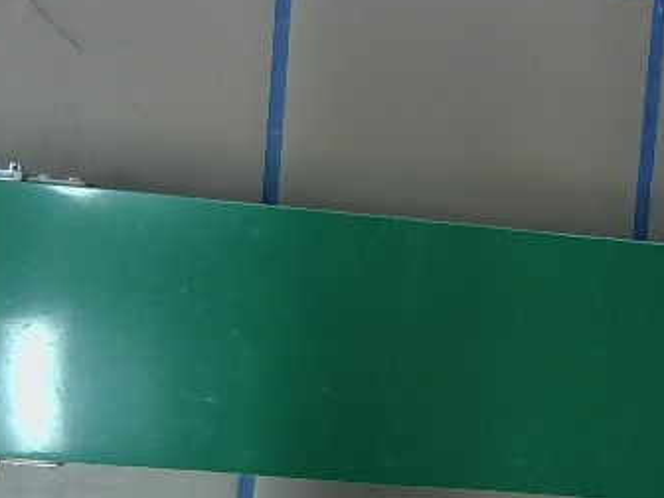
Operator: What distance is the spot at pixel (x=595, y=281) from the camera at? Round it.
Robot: ~51 cm
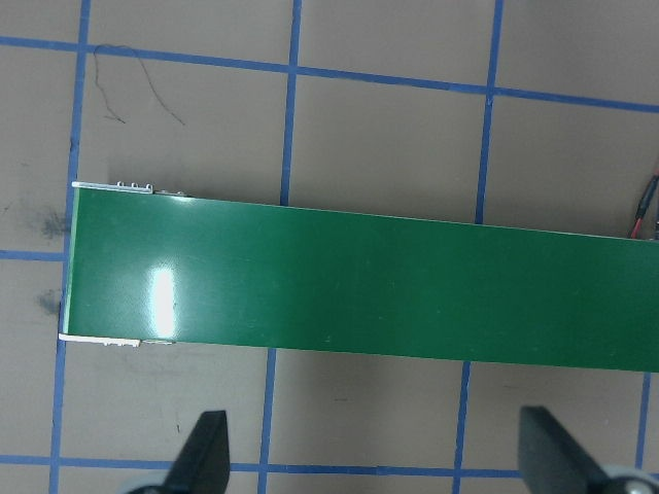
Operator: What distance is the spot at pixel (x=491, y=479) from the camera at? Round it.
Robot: ~60 cm
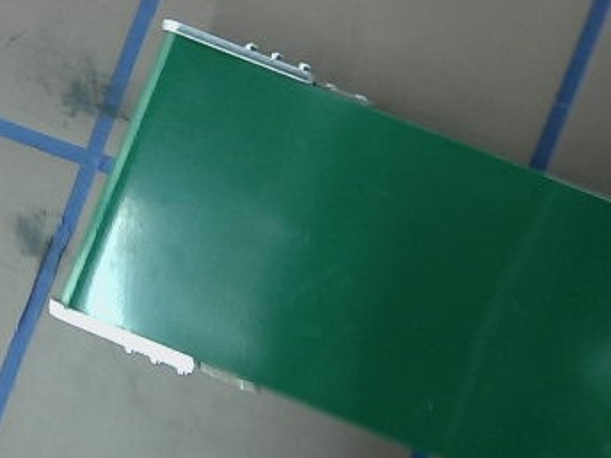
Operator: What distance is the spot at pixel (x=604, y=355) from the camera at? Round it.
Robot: ~40 cm
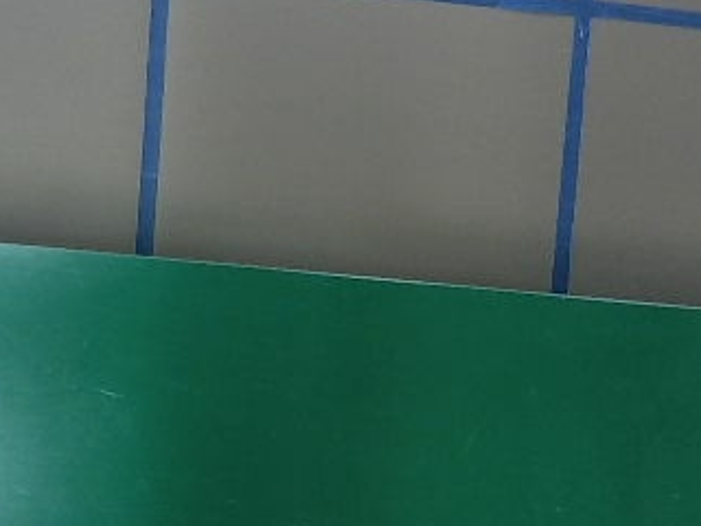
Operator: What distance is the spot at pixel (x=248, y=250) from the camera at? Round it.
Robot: ~57 cm
